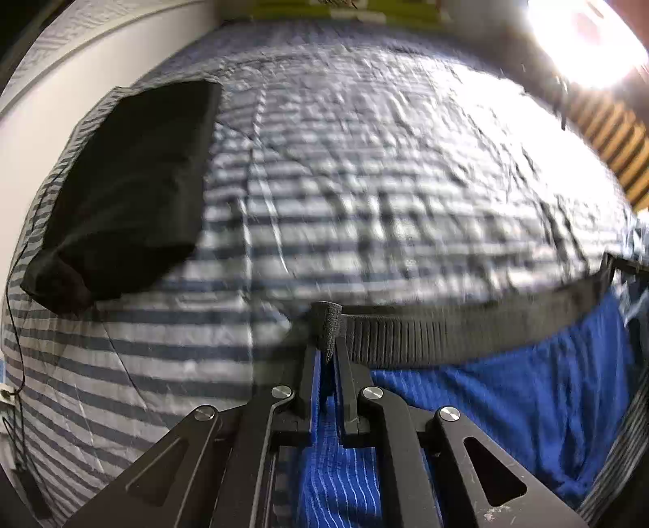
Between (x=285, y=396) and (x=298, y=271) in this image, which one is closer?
(x=285, y=396)

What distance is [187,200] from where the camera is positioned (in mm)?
174

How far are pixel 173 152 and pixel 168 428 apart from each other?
227 millimetres

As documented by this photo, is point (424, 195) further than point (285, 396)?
Yes

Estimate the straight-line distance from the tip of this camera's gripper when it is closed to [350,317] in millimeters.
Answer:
28

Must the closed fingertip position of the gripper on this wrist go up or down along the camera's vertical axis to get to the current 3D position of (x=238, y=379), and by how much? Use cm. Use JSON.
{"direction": "down", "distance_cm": 3.0}

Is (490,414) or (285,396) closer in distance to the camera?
(285,396)

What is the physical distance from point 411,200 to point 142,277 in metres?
0.22

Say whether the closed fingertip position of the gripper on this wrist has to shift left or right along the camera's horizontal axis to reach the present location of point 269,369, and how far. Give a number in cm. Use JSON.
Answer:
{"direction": "left", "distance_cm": 3.4}

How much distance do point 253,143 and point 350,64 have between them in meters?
0.31

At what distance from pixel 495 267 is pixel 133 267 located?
0.28 m

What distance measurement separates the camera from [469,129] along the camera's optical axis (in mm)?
266

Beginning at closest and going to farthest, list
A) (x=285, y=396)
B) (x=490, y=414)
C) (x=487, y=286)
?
1. (x=285, y=396)
2. (x=490, y=414)
3. (x=487, y=286)

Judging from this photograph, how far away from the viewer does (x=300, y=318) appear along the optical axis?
0.518 feet

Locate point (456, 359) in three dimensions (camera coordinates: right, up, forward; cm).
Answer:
(8.7, -5.5, 14.3)

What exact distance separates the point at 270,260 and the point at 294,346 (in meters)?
0.06

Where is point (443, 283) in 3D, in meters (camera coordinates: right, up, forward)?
(0.088, -0.005, 0.171)

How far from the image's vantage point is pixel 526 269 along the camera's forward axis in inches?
7.03

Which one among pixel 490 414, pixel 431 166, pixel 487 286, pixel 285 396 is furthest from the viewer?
pixel 431 166

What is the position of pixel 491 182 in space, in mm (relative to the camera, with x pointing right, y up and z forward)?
(187, 106, 221)

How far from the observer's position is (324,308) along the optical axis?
149 mm

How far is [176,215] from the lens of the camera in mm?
161

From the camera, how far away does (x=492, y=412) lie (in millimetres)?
125

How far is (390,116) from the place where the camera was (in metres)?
0.26

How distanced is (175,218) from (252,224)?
0.202ft

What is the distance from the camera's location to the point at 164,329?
0.15 meters

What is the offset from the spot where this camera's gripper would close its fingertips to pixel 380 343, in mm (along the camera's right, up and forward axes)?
(34, -6, 16)
